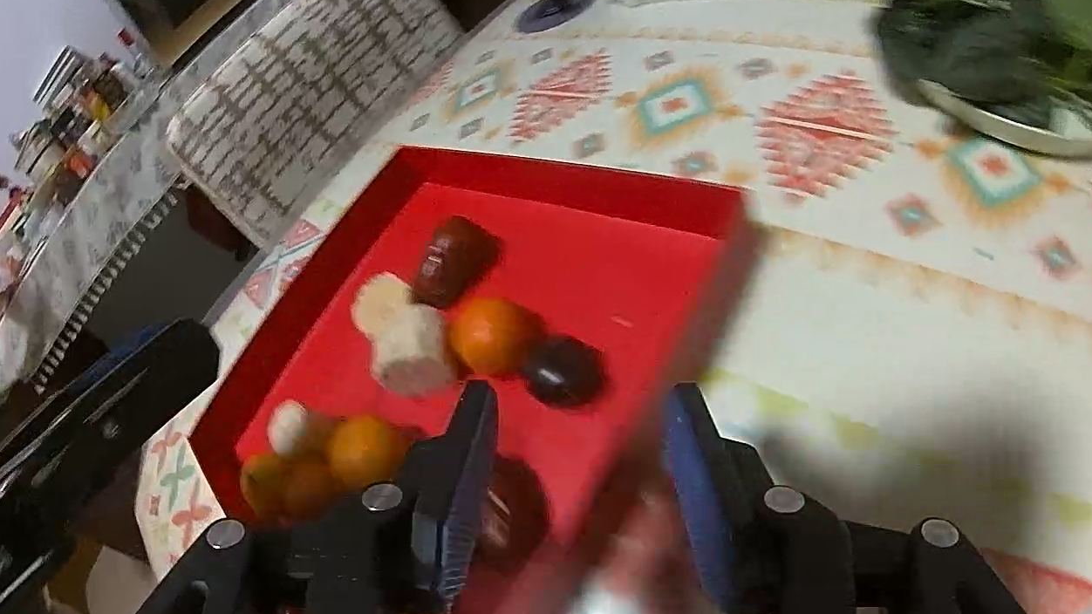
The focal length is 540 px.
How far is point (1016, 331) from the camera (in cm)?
14.9
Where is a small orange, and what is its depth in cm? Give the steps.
Position in the image: (495, 333)
Endpoints: (468, 368), (512, 303)
Apparent size = √((512 - 468)² + (368 - 303)²) = 78 px
Real size ≈ 3.3 cm
Depth = focal length · real size / apparent size = 540 · 3.3 / 78 = 22.8 cm
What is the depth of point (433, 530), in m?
0.073
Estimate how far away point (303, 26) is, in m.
0.562
